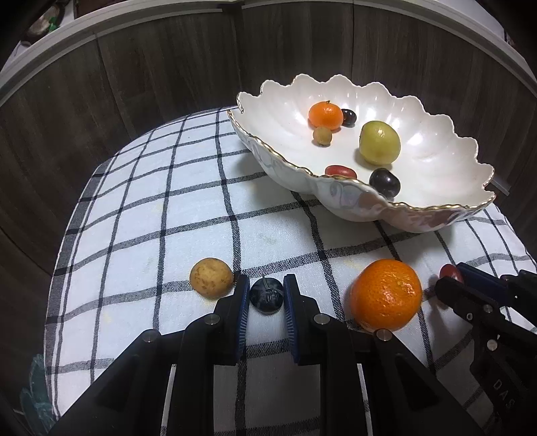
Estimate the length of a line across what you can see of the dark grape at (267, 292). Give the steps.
Real size ≈ 2.3 cm
Endpoints: (263, 314), (270, 277)
Size in pixels = √((270 − 263)² + (314 − 277)²) = 38 px
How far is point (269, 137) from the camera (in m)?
0.21
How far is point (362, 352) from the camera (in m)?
0.06
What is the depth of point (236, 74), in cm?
56.4
